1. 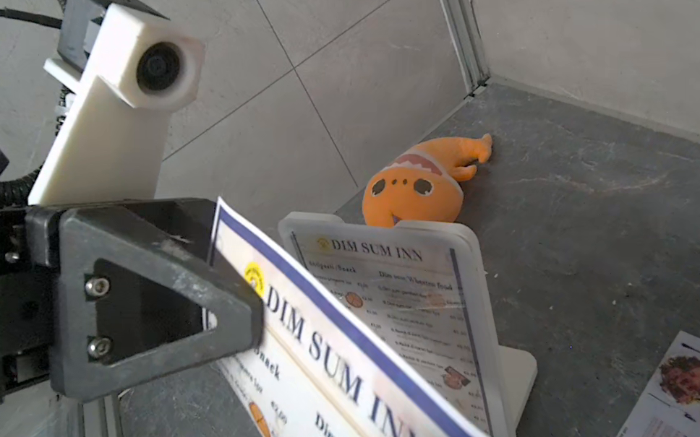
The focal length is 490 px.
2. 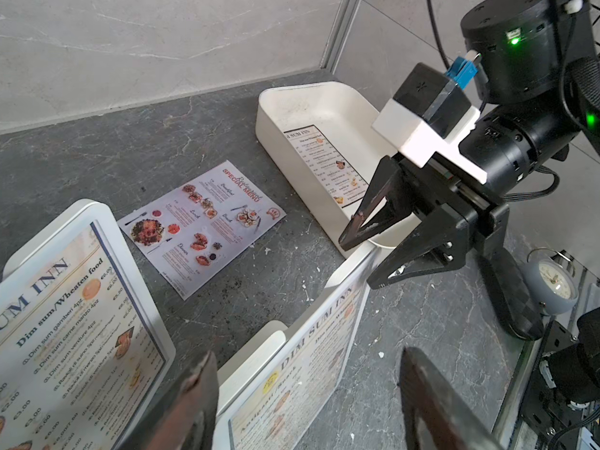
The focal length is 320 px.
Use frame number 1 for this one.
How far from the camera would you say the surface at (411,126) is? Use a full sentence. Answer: The surface at (411,126) sits 32.7 in from the camera.
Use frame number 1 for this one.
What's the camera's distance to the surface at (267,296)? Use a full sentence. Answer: As far as I can tell, the surface at (267,296) is 6.5 in from the camera.
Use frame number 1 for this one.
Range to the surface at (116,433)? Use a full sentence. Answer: The camera's distance to the surface at (116,433) comes out to 24.7 in.
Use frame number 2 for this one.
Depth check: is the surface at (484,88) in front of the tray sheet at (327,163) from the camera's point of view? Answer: Yes
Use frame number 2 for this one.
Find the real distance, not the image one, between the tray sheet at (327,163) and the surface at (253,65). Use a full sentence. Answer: The estimated distance from the surface at (253,65) to the tray sheet at (327,163) is 11.9 in.
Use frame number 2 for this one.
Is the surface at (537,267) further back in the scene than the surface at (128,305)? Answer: Yes
